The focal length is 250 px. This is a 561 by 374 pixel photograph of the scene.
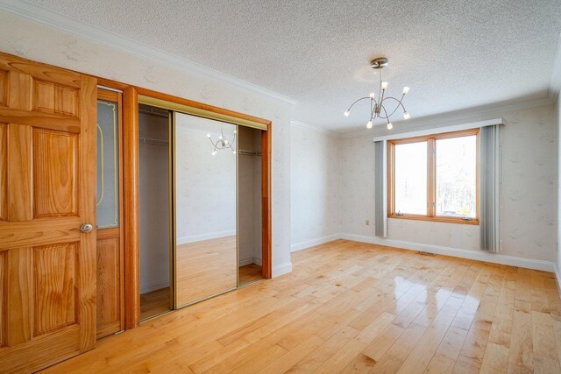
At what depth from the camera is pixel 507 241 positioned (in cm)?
416

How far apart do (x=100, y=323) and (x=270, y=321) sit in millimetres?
1483

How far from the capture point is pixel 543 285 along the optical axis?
3324mm

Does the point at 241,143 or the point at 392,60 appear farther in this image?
the point at 241,143

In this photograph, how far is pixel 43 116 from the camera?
5.95 feet

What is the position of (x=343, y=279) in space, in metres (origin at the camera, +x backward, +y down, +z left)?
(-3.55, 1.31, -0.88)

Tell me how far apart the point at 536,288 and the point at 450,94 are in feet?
9.09

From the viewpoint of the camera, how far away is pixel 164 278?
3.21m

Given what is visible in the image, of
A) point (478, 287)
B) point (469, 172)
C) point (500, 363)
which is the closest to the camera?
point (500, 363)

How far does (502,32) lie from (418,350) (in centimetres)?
274

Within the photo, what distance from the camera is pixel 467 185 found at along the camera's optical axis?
4.62m

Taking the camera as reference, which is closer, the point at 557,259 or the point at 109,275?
the point at 109,275

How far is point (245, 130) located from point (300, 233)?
2534 mm

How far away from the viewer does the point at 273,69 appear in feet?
9.42

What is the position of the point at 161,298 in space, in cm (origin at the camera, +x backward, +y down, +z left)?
(-294, 130, 138)

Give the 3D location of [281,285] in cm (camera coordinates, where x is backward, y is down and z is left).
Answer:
(-334, 131, -2)

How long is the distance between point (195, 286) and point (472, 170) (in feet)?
16.3

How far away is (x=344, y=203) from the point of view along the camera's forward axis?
625 cm

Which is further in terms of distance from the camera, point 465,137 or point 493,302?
point 465,137

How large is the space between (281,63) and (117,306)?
2.86m

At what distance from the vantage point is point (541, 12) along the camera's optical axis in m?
1.89

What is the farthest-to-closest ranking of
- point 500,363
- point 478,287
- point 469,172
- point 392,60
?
point 469,172 > point 478,287 > point 392,60 > point 500,363

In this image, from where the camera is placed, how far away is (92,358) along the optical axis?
1916 millimetres
